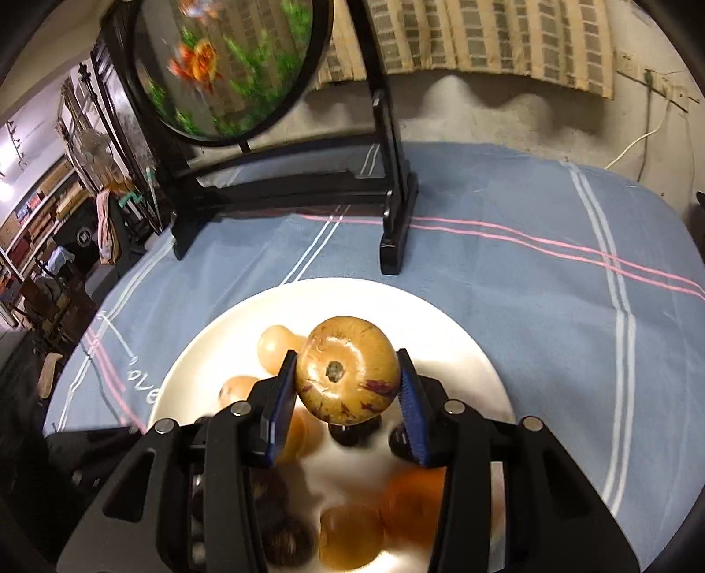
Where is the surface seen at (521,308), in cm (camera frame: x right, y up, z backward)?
(13.0, -1.5, -17.4)

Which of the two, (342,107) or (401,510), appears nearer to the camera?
(401,510)

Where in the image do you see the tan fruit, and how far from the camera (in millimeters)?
(348, 370), 95 millimeters

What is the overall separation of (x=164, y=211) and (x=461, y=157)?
1684 millimetres

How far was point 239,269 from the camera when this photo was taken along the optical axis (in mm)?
297

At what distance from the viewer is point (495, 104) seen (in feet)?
1.920

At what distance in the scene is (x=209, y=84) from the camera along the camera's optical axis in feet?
0.679

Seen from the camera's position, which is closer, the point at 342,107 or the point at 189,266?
the point at 189,266

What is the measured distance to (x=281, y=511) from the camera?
12.8 centimetres

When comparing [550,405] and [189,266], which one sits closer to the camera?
[550,405]

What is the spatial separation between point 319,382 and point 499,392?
10.0 cm

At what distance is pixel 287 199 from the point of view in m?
0.314

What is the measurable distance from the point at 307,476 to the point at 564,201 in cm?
35.3

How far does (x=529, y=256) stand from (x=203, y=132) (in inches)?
15.12

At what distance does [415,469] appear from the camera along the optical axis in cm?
11.1

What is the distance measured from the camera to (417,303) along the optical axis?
17.4 centimetres

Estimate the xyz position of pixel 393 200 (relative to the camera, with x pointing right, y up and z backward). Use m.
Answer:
(0.040, 0.079, -0.234)

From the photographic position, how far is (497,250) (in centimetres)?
21.3
